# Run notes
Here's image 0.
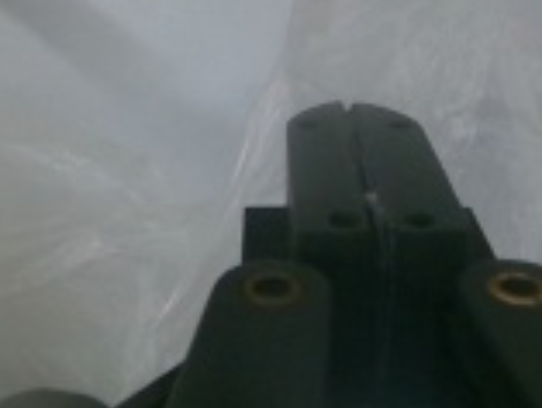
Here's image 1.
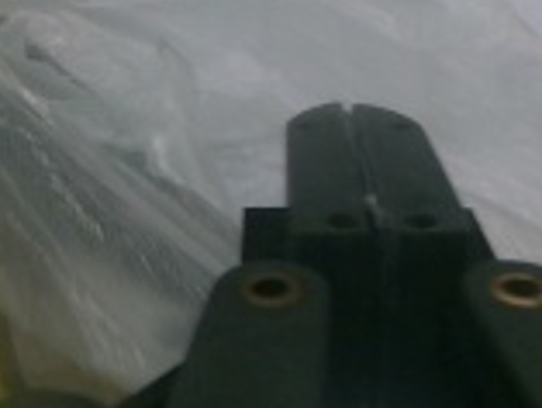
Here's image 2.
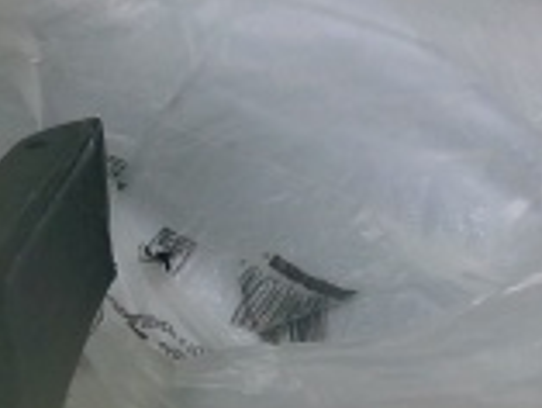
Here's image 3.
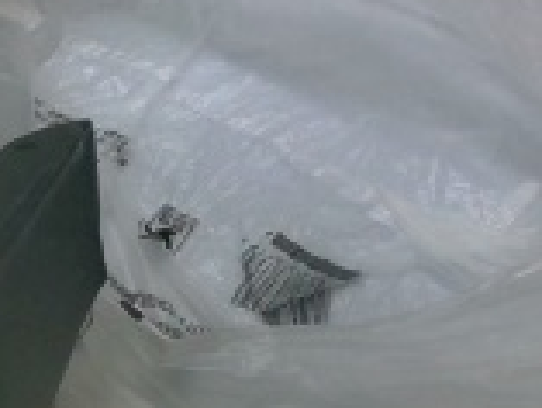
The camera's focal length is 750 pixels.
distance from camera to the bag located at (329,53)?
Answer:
26.2 cm
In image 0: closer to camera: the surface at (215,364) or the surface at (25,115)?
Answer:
the surface at (215,364)
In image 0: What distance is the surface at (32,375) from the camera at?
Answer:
16.8 cm
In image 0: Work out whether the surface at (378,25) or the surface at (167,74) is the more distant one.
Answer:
the surface at (167,74)
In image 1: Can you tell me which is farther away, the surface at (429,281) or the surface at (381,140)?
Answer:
the surface at (381,140)
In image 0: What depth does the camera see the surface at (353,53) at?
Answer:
16.4 cm
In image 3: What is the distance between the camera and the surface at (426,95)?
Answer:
24.3 cm
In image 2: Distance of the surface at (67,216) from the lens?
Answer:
8.3 cm
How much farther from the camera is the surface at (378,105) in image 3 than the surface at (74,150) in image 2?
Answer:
15.4 cm
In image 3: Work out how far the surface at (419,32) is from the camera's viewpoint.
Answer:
26.3 cm
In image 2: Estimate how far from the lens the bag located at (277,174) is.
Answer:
24.4 cm
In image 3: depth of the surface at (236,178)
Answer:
23.4 cm
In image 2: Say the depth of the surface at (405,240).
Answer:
22.0 cm
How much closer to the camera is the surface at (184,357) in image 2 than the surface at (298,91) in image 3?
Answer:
5.2 cm
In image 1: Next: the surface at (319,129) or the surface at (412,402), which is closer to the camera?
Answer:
the surface at (412,402)
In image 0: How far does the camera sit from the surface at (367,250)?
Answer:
8.2 cm
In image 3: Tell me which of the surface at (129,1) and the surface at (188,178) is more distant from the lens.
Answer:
the surface at (129,1)
